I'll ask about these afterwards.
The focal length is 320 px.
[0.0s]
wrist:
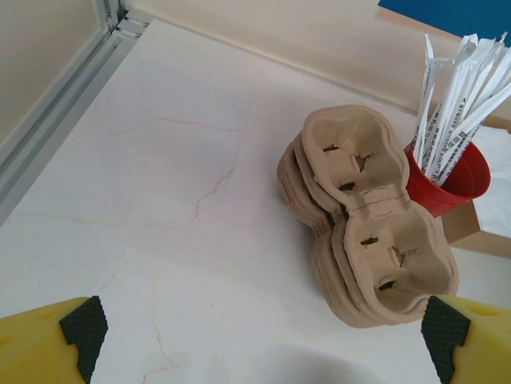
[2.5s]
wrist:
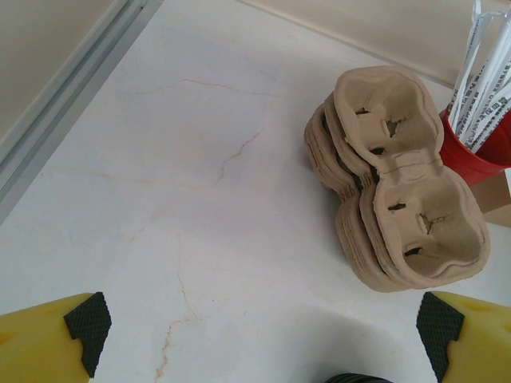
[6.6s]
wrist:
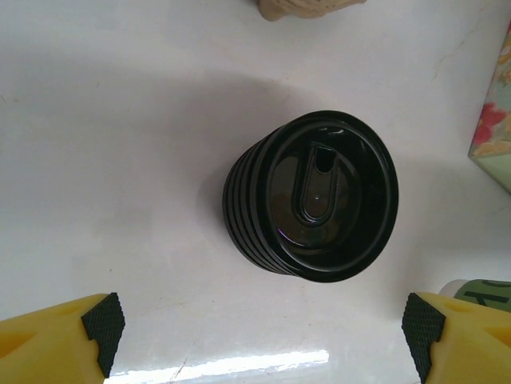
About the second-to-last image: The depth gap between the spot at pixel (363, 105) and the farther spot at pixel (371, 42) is seven inches.
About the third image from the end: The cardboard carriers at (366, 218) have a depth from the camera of twelve inches.
